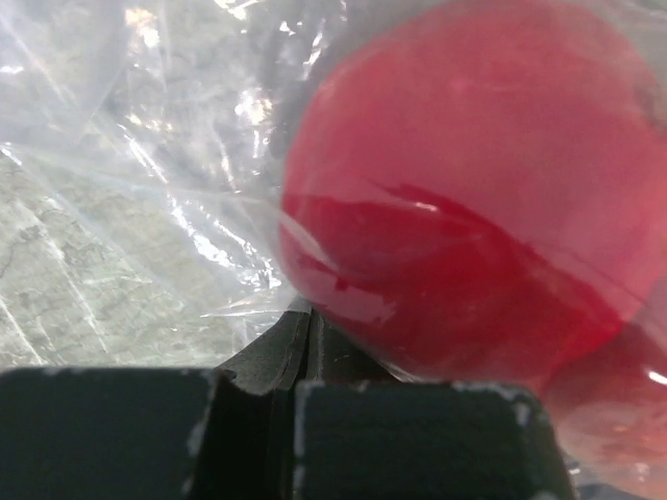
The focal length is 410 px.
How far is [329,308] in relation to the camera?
0.358 ft

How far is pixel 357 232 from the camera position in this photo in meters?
0.10

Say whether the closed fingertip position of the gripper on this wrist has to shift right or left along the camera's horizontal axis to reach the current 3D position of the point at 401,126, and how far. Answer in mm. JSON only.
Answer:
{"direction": "right", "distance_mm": 22}

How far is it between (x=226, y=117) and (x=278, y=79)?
19mm

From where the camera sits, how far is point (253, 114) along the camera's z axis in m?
0.12

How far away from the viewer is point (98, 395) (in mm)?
32

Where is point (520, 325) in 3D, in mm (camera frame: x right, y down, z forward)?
(44, 17, 95)

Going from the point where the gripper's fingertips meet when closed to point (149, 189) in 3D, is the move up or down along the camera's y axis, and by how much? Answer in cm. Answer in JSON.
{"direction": "up", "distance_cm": 3.9}

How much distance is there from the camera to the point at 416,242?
0.09m

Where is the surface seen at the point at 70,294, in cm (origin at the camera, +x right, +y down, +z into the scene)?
(-11.1, 1.8, 17.1)

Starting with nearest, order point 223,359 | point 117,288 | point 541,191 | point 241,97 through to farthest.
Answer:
1. point 541,191
2. point 241,97
3. point 117,288
4. point 223,359

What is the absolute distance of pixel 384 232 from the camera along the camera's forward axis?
0.09 metres

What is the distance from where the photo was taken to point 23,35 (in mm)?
105

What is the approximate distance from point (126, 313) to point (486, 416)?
0.18m

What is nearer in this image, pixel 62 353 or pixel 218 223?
pixel 218 223

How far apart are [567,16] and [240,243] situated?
0.383 feet

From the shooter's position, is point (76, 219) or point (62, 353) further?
point (62, 353)

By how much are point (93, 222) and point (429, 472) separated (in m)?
0.15

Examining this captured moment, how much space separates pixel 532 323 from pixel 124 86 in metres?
0.12

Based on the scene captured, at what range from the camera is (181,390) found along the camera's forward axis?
1.29 inches

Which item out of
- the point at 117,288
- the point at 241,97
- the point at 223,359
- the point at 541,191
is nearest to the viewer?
the point at 541,191

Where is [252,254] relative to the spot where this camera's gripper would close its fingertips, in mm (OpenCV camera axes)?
(-24, -17, 3)

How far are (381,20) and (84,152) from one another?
97mm

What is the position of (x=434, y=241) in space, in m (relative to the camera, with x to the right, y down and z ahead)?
(0.023, -0.003, 0.090)

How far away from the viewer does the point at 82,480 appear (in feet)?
0.09

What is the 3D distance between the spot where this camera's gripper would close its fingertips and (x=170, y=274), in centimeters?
6.0

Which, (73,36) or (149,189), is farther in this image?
(149,189)
